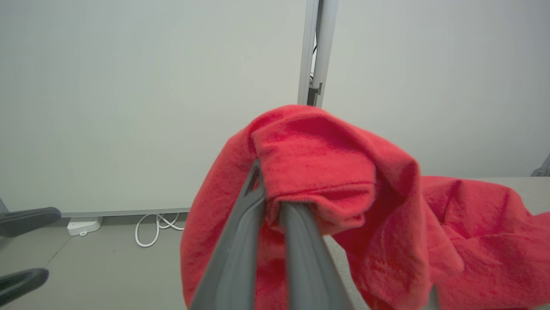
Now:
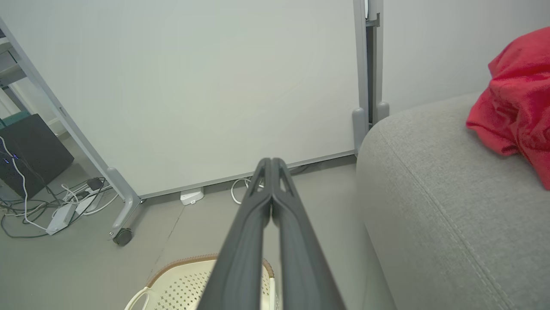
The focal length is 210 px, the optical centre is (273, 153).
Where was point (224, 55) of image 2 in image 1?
[157, 78]
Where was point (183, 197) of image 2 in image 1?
[71, 225]
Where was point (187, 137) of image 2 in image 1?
[92, 155]
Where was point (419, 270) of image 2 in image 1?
out of view
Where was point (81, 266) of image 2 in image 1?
out of view
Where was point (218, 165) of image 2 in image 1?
[125, 194]
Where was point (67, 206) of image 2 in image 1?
out of view
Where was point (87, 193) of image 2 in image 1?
out of view
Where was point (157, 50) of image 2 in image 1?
[76, 51]
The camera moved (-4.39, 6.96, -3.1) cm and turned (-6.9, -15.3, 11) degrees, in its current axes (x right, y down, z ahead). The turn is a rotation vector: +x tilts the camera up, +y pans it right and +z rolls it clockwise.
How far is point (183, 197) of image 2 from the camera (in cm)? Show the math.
In image 1: (71, 225)
Lens distortion: too large to triangulate
Estimated depth: about 89.6 cm
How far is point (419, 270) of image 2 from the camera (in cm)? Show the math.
In image 1: out of view, so can't triangulate
Estimated depth: about 23.7 cm
